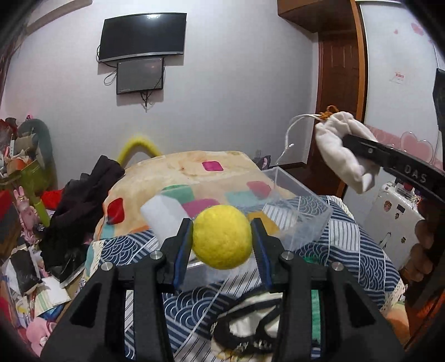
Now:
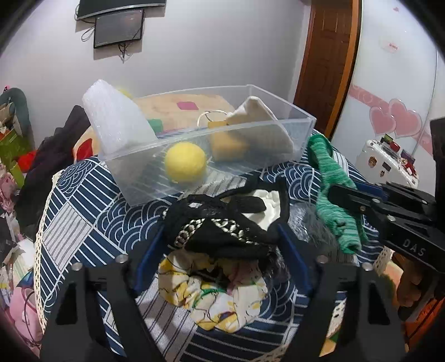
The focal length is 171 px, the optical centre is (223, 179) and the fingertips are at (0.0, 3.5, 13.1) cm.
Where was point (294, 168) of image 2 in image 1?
[313, 249]
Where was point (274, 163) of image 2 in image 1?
[297, 246]
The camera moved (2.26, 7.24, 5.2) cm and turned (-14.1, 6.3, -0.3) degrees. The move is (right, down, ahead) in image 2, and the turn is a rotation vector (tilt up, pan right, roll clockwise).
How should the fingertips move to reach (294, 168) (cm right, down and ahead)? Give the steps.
Same point in image 1: (313, 249)
Lens distortion: too large to triangulate
Depth by eye ≈ 23.3 cm
Right of the camera ≈ 10.4 cm
Down from the camera ≈ -1.6 cm
Offset = (right, down, depth) - fingertips = (10.4, -1.6, 23.3) - (0.0, 3.5, 13.1) = (10.4, -5.1, 10.2) cm
Between the fingers? no
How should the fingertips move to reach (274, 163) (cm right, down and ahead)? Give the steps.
Same point in image 1: (297, 246)
Lens distortion: too large to triangulate
Depth by eye ≈ 23.3 cm
Right of the camera ≈ 7.3 cm
Down from the camera ≈ -2.4 cm
Offset = (right, down, depth) - fingertips = (7.3, -2.4, 23.3) - (0.0, 3.5, 13.1) = (7.3, -5.9, 10.2) cm
Between the fingers? no
